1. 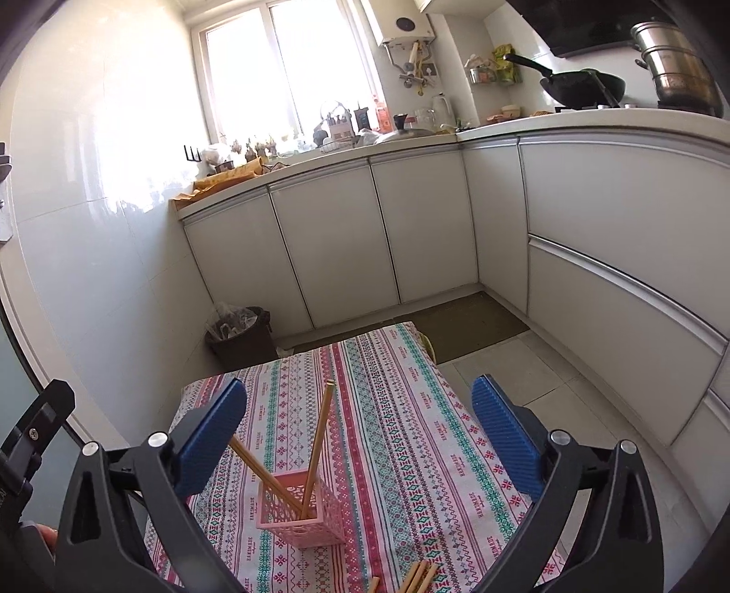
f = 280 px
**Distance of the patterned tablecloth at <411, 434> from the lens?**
Roughly 41.3 centimetres.

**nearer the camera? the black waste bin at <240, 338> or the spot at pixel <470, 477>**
The spot at pixel <470, 477> is the nearer one.

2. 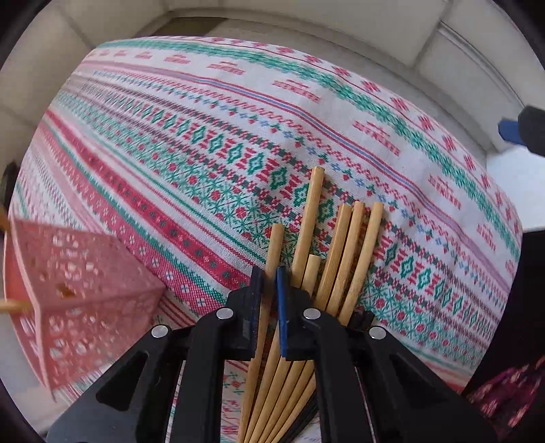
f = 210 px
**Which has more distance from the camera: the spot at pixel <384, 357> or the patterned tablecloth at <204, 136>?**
It's the patterned tablecloth at <204, 136>.

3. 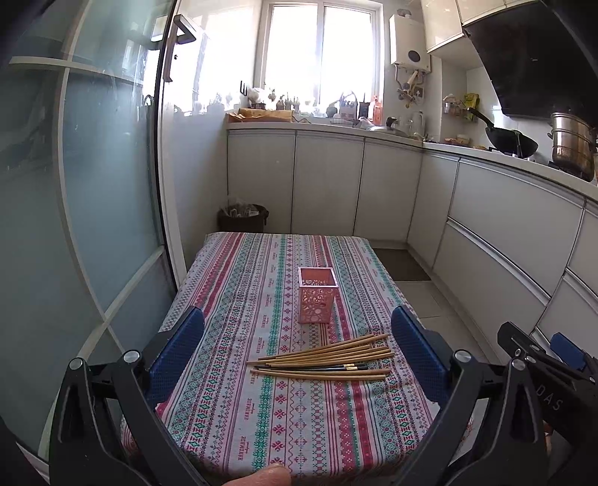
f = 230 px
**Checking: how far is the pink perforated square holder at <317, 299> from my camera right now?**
That's 46.7 centimetres.

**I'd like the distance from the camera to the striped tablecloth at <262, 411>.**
It's 29.0 centimetres away.

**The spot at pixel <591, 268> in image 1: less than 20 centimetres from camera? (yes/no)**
no

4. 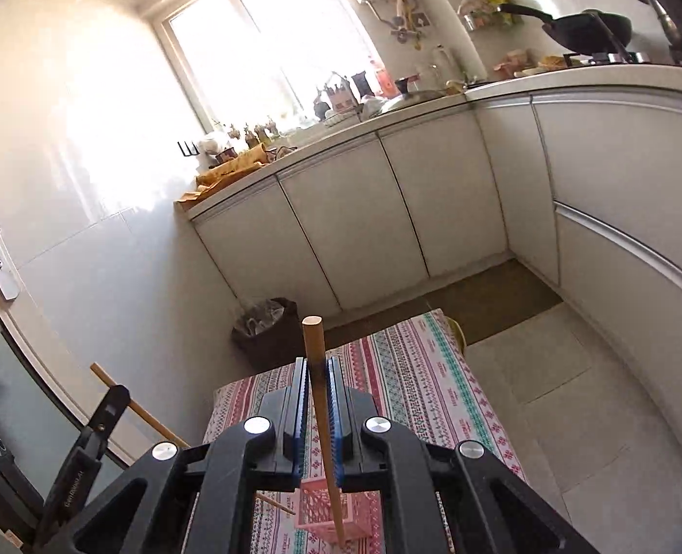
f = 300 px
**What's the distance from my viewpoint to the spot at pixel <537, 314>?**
Its depth is about 93.7 centimetres.

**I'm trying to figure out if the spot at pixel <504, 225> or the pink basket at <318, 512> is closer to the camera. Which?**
the pink basket at <318, 512>

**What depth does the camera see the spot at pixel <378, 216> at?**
Looks like 115.3 centimetres.

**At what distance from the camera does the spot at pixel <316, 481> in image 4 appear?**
Around 33.5 centimetres.

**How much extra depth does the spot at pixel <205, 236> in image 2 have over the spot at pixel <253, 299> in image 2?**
My estimate is 4.3 centimetres.

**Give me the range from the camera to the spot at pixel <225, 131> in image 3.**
Roughly 118.2 centimetres from the viewpoint.

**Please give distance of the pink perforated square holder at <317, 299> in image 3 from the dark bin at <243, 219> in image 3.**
roughly 81.1 centimetres

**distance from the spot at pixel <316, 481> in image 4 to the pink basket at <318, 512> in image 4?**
Roughly 6.1 centimetres in a straight line.

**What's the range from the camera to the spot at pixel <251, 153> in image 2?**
It's 14.1 centimetres away.

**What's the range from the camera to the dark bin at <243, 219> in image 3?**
About 116.8 centimetres from the camera.

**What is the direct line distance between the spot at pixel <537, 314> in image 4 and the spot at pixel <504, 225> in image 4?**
About 43.7 centimetres.

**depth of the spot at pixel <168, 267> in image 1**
Depth: 84.5 centimetres.

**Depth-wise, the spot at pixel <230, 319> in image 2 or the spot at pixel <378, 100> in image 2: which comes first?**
The spot at pixel <230, 319> in image 2 is nearer.

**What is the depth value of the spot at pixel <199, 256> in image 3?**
Its depth is about 68.9 centimetres.

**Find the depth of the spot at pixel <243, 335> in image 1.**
It's about 94.4 centimetres away.

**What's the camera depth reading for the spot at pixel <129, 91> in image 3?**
It's about 26.1 centimetres away.

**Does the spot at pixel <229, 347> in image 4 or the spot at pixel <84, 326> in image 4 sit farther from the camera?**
I'd go with the spot at pixel <229, 347> in image 4.

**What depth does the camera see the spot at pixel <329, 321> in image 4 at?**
It's 135.8 centimetres away.

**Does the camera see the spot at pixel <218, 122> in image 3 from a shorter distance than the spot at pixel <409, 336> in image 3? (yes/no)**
no

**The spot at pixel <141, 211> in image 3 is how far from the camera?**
Maybe 39.5 centimetres.

